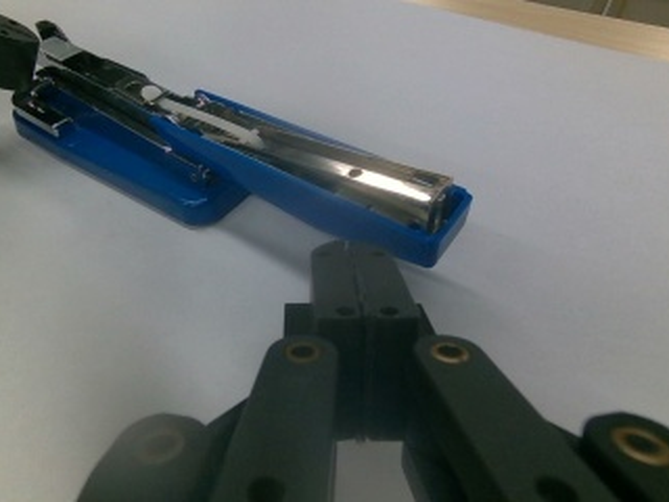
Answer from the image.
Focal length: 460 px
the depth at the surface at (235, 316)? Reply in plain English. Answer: 14.3 centimeters.
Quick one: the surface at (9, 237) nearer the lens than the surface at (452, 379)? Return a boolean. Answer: False
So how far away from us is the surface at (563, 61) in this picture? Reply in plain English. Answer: 24.8 centimeters from the camera.
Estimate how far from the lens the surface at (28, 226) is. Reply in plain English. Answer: The depth is 16.9 centimeters.
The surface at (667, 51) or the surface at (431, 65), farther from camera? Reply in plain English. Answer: That's the surface at (667, 51).
